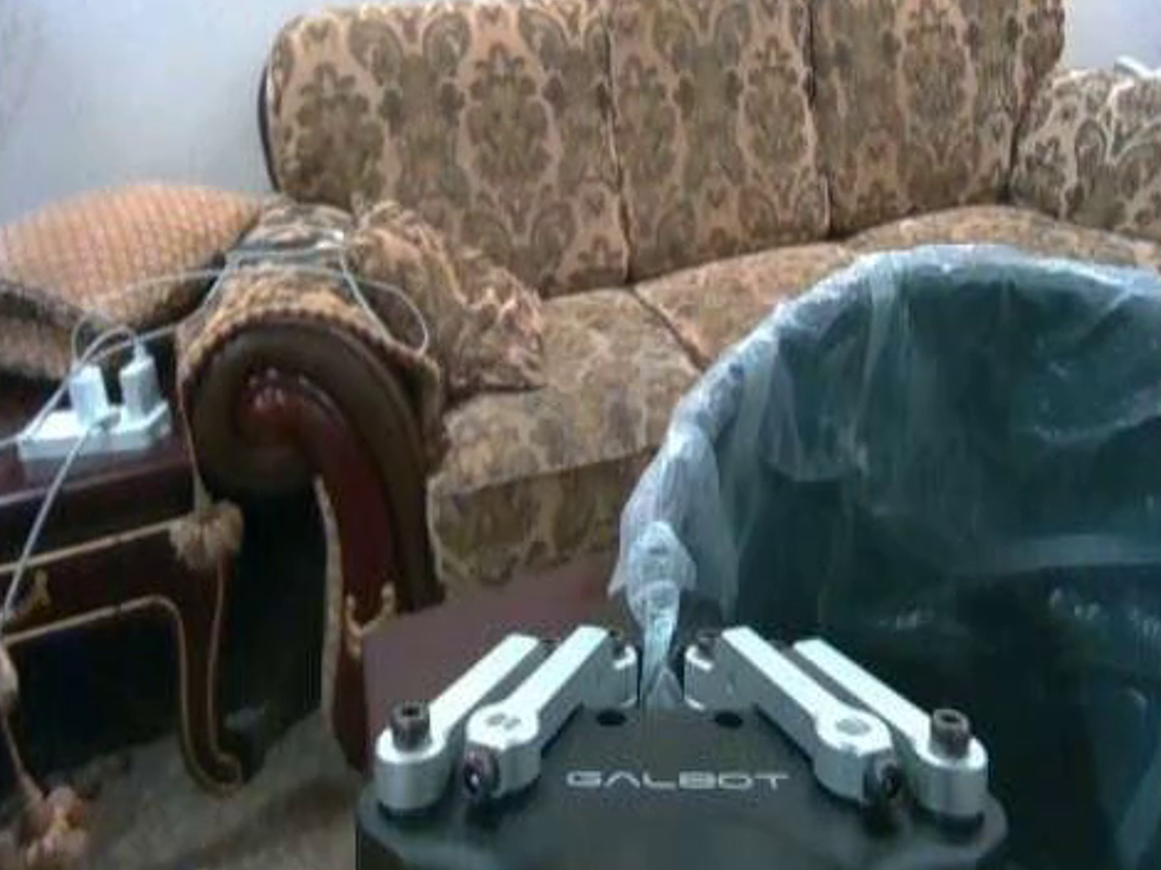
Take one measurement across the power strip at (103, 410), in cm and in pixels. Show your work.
Real span ~ 22.2 cm
Edge pixels: (18, 436), (158, 394)
Span in pixels = sqrt((158 - 18)**2 + (436 - 394)**2) = 146 px
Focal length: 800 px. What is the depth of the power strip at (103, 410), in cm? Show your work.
Depth = focal length * real span / span in pixels = 800 * 22.2 / 146 = 121.6 cm
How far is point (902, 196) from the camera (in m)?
2.075
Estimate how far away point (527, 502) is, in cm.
129.1
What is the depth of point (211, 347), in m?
1.163
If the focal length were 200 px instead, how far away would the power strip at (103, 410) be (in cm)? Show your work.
Depth = focal length * real span / span in pixels = 200 * 22.2 / 146 = 30.4 cm
